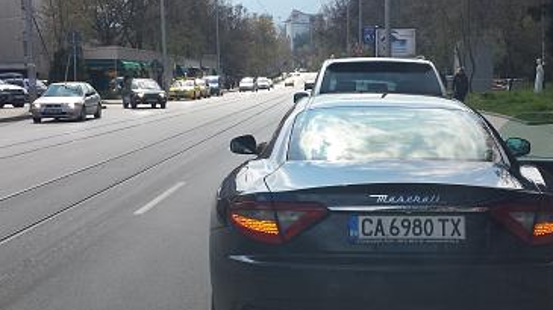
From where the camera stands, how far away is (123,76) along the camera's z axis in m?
68.8

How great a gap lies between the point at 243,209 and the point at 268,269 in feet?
1.18

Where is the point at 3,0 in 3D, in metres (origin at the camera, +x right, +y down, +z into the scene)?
(-22.78, -12.94, 79.69)

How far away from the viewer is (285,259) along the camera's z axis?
446cm

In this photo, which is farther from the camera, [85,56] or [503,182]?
[85,56]

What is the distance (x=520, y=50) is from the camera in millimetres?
58039

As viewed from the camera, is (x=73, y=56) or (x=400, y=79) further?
(x=73, y=56)

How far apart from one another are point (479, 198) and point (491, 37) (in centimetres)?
5303

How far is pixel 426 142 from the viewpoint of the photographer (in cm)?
540

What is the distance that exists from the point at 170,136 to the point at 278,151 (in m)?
18.7

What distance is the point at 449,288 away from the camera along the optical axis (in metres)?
4.31

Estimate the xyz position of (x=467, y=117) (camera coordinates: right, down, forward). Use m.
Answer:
(1.23, -0.24, 5.92)

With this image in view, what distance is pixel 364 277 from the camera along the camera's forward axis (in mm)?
4329

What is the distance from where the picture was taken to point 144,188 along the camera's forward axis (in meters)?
13.1

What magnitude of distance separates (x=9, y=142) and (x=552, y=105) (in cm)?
1685

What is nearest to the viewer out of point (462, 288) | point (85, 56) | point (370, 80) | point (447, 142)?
point (462, 288)

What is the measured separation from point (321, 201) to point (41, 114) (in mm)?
30537

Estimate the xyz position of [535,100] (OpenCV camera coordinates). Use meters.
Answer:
(9.28, -1.96, 32.76)

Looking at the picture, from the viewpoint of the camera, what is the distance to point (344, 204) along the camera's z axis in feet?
14.6

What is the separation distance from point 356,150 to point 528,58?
185 ft

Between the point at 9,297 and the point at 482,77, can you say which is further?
the point at 482,77

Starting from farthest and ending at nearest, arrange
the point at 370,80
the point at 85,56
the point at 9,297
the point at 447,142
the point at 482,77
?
the point at 85,56 → the point at 482,77 → the point at 370,80 → the point at 9,297 → the point at 447,142

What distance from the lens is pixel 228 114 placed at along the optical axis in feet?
122
